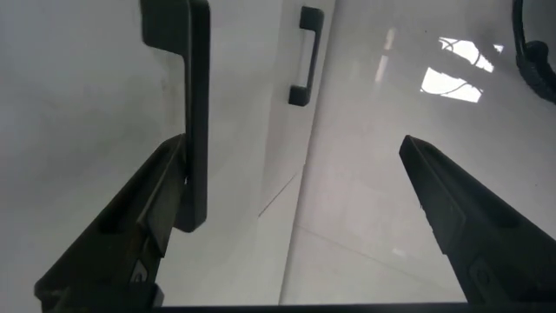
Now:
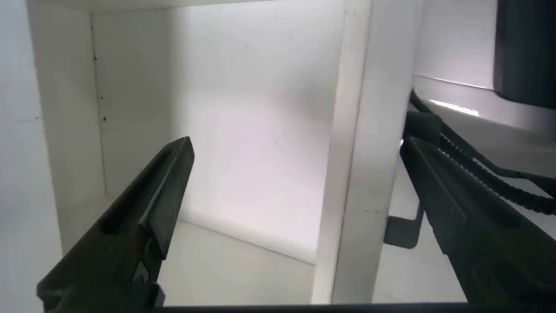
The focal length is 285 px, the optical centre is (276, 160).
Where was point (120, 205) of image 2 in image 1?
on the gripper
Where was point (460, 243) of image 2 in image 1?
on the gripper
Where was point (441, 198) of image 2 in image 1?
on the gripper
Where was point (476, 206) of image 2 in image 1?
on the gripper
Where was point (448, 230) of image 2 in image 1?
on the gripper
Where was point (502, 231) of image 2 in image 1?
on the gripper
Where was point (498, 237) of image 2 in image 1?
on the gripper
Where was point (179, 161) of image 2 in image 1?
on the gripper
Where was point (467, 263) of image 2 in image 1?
on the gripper
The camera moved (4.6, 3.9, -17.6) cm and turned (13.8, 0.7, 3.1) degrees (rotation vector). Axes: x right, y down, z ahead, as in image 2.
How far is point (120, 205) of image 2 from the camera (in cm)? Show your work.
Match in image 1: it moves with the camera, so can't triangulate
Depth ≈ 8.5 cm
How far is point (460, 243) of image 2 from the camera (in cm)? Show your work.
Match in image 1: it moves with the camera, so can't triangulate
Depth ≈ 8.5 cm
